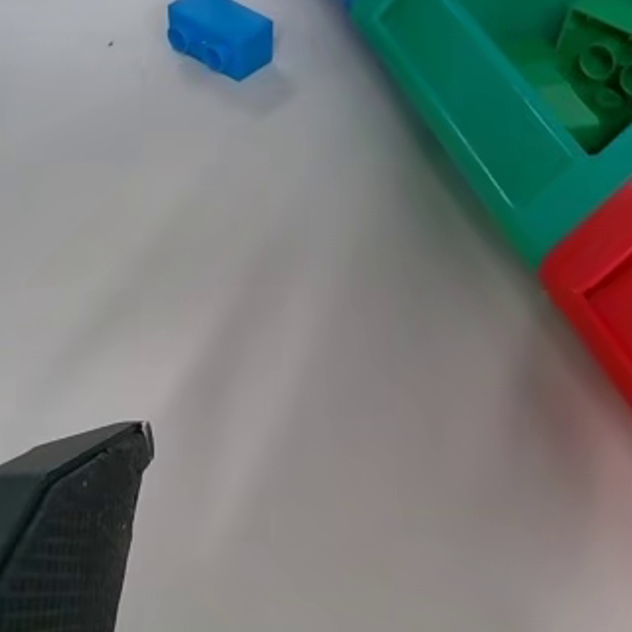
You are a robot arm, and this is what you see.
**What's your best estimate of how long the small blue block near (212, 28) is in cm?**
roughly 3.5 centimetres

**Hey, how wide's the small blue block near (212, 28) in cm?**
roughly 2.1 centimetres

